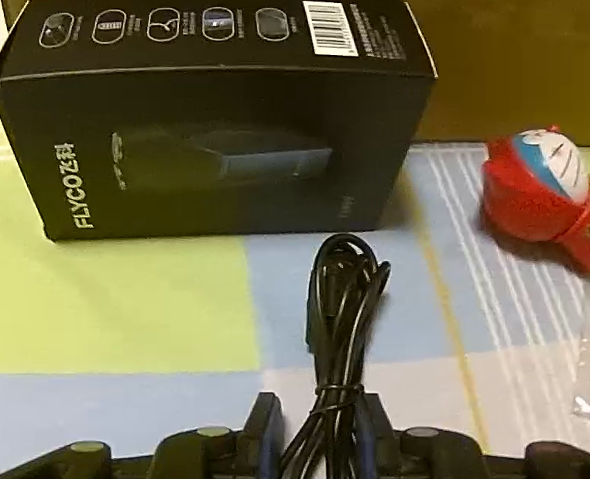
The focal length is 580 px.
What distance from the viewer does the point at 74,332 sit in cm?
18.2

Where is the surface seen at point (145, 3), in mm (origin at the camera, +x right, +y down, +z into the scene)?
(-46, -72, 162)

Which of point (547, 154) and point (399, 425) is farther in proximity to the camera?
point (547, 154)

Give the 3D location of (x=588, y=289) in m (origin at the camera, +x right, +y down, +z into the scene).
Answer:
(0.122, 0.020, 0.220)

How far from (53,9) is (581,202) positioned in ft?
0.642

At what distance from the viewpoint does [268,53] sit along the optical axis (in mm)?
156

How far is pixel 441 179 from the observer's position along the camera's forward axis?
9.58 inches

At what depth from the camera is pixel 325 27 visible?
166 mm

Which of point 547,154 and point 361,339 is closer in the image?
point 361,339

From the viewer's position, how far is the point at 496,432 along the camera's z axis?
0.179 meters

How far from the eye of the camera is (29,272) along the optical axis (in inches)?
7.58

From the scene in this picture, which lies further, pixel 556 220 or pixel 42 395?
pixel 556 220

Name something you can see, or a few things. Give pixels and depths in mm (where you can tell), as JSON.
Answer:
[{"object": "coiled black cable", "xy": [341, 288]}, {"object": "open cardboard box", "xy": [492, 9], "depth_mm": 192}, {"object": "black product box", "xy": [214, 148], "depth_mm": 174}]

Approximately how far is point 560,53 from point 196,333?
0.593 ft

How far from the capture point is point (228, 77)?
15.4 centimetres

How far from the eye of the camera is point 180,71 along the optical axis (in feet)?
0.492

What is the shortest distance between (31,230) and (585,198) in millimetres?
211

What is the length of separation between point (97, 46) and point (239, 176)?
6.2cm
